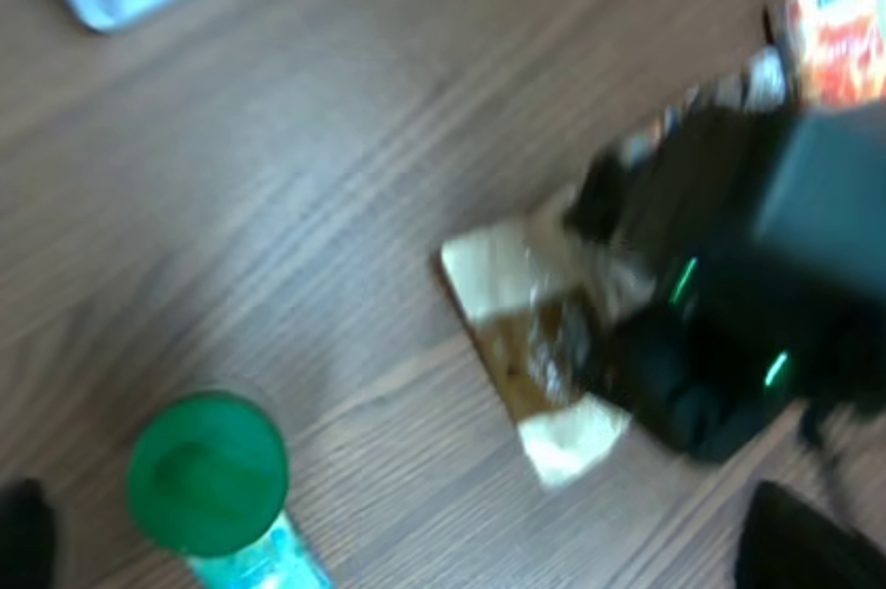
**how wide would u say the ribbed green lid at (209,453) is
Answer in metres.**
0.064 meters

